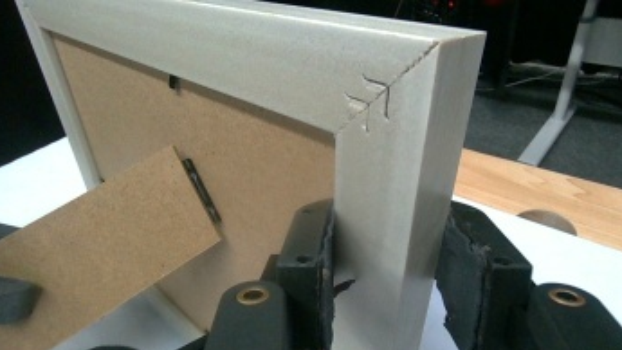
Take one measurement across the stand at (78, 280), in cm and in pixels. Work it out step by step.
Real size: about 5.1 cm
Opposite edges: (42, 219), (100, 317)
Size in pixels = sqrt((100 - 42)^2 + (317 - 219)^2) = 114 px
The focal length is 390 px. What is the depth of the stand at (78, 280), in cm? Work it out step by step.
Distance from the camera = focal length * real size / size in pixels = 390 * 5.1 / 114 = 17.4 cm
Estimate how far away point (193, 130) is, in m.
0.167
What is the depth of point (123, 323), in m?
0.274
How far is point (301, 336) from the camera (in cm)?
7.5
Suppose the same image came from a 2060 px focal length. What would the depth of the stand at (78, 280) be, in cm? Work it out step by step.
Distance from the camera = focal length * real size / size in pixels = 2060 * 5.1 / 114 = 92.2 cm
